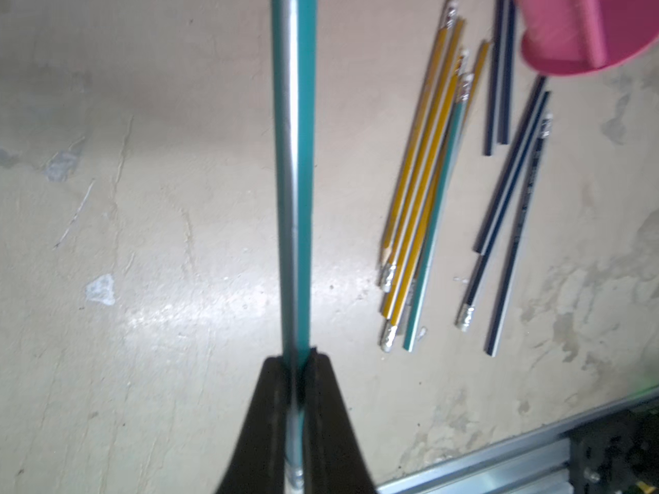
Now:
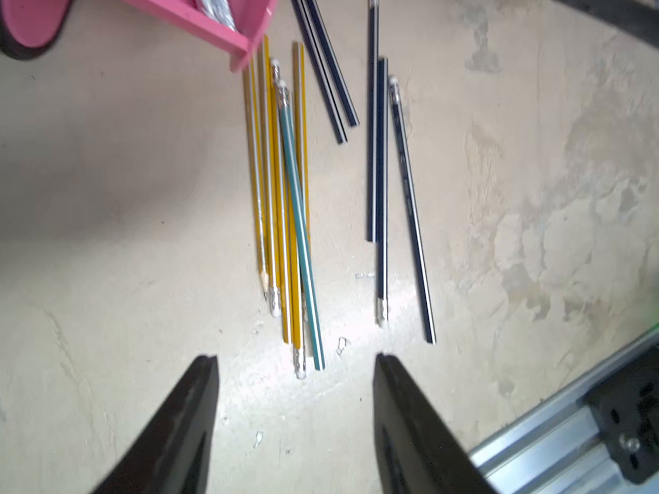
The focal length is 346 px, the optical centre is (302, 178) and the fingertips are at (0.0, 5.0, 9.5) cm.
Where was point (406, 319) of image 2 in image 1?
[476, 328]
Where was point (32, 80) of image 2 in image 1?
out of view
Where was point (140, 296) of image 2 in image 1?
[274, 229]
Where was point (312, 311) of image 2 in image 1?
[418, 297]
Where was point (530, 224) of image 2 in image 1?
[590, 283]
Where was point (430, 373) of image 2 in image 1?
[477, 379]
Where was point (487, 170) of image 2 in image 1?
[580, 226]
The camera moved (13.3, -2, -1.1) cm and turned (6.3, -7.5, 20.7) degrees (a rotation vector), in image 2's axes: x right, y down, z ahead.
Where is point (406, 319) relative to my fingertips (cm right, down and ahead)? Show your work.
Match in image 1: (476, 328)
Lens distortion: small
Corrected for the turn = (476, 328) rotated by (-6.3, 7.5, -20.7) degrees = (604, 299)
Parallax in x = 604 - 406 = 198 px
Pixels from centre = 604 - 302 = 302 px
Depth = (focal length * move right - pixels from centre * move ahead) / parallax = (346 * 13.3 - 302 * (-1.1)) / 198 = (4601.8 - (-332.2)) / 198 = 4934 / 198 = 24.9 cm
Right of the camera ~ 7.5 cm
Down from the camera ~ 9.5 cm
Offset = (right, down, depth) - fingertips = (7.5, 9.5, 24.9) - (0.0, 5.0, 9.5) = (7.5, 4.5, 15.4) cm
Would the fingertips close on that exact spot? no
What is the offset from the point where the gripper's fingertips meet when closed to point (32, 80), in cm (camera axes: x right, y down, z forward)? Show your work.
Match in image 1: out of view, so can't triangulate
Depth ~ 22.7 cm
Right of the camera ~ -17.7 cm
Down from the camera ~ -6.0 cm
Offset = (right, down, depth) - fingertips = (-17.7, -6.0, 22.7) - (0.0, 5.0, 9.5) = (-17.7, -11.0, 13.2) cm
Would the fingertips close on that exact spot? no
